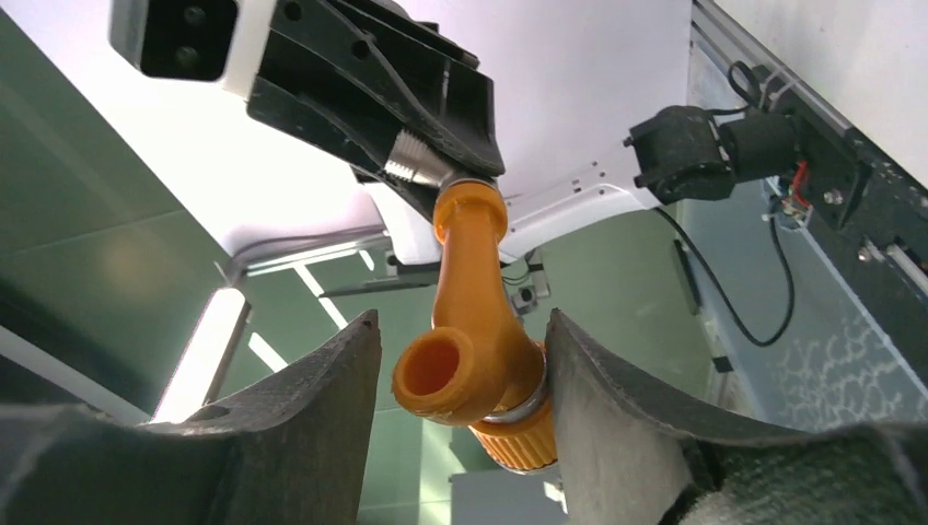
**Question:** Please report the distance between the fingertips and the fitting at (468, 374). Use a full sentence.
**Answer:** Right now, the fitting at (468, 374) is 1.7 inches from the gripper tips.

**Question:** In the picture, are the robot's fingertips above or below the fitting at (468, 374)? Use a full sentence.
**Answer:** The robot's fingertips appear above the fitting at (468, 374) in the picture.

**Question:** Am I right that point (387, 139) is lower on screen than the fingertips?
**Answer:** No.

